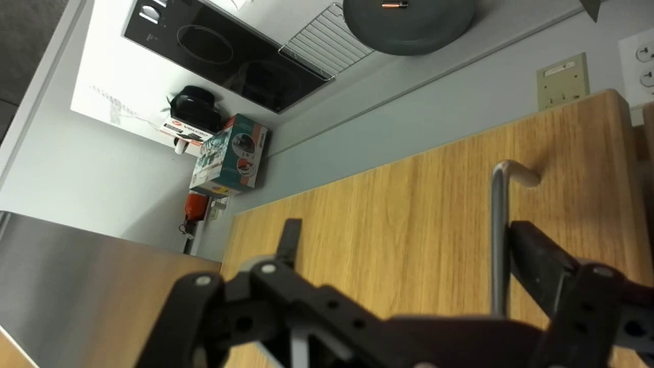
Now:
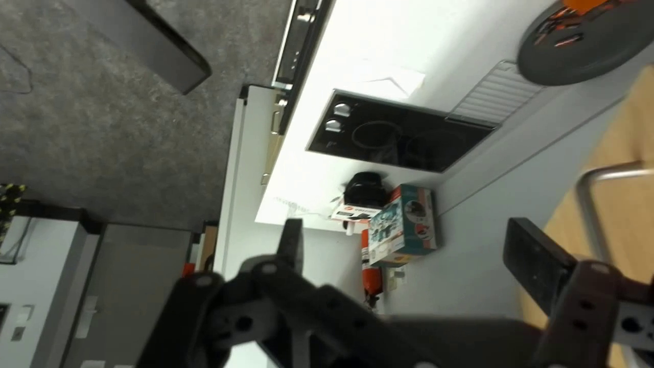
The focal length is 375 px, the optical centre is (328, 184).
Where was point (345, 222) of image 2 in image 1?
[176, 138]
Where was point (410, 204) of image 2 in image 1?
[240, 137]
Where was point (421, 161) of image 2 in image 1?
[258, 93]
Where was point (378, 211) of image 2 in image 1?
[210, 136]
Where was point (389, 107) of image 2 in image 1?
[218, 15]
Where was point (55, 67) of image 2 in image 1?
out of view
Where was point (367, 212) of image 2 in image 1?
[198, 134]
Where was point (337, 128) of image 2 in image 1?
[155, 18]
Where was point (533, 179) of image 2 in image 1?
[343, 140]
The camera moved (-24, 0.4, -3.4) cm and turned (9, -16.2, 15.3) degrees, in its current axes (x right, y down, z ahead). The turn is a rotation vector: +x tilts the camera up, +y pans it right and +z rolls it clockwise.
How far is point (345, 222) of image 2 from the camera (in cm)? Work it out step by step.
Same point in image 1: (176, 138)
Lens distortion: small
With the camera's turn undone = (176, 138) rotated by (-9, 16.2, -15.3) degrees = (290, 223)
Shift in x = 290 - 345 = -55 px
Pixels from centre = 290 - 328 = -38 px
Depth = (focal length * move right - pixels from centre * move ahead) / shift = (375 * (-24) - (-38) * (-3.4)) / (-55) = (-9000 - 129.2) / (-55) = -9129.2 / (-55) = 166.0 cm
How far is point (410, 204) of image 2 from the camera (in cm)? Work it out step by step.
Same point in image 1: (240, 137)
Lens distortion: small
With the camera's turn undone = (240, 137) rotated by (-9, 16.2, -15.3) degrees = (346, 206)
Shift in x = 346 - 410 = -64 px
Pixels from centre = 346 - 328 = 18 px
Depth = (focal length * move right - pixels from centre * move ahead) / shift = (375 * (-24) - 18 * (-3.4)) / (-64) = (-9000 - (-61.2)) / (-64) = -8938.8 / (-64) = 139.7 cm
